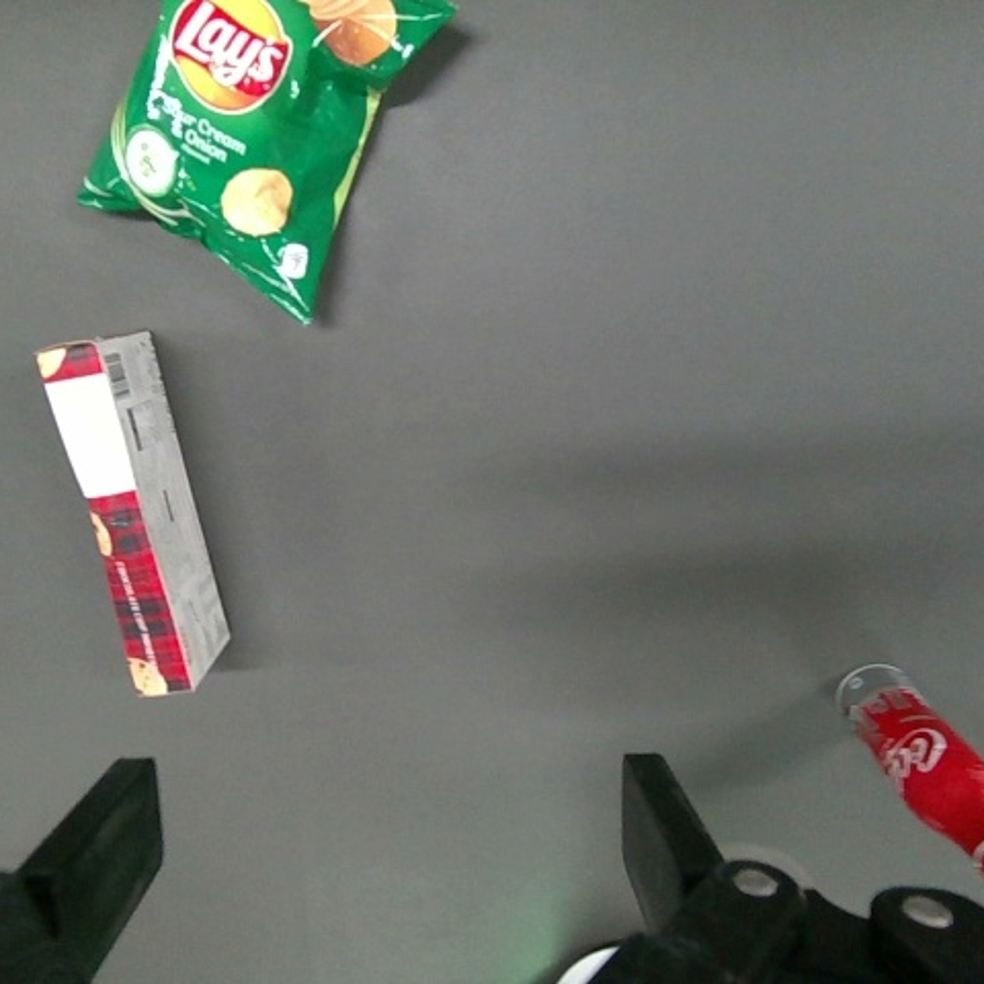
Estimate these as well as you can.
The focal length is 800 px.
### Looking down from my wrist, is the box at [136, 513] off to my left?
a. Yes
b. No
a

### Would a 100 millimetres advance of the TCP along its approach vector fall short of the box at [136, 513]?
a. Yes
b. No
a

